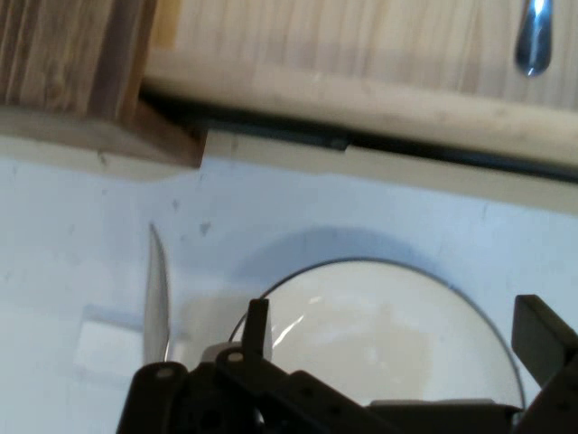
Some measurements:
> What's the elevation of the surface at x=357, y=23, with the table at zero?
3.1 centimeters
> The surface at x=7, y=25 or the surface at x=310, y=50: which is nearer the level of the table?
The surface at x=310, y=50
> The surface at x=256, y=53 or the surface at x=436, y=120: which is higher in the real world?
The surface at x=436, y=120
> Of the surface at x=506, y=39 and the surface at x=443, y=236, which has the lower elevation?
The surface at x=443, y=236
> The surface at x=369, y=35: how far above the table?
3.1 centimeters
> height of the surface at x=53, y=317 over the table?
0.0 centimeters
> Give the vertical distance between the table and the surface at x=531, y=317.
20.4 centimeters
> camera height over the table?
37.0 centimeters
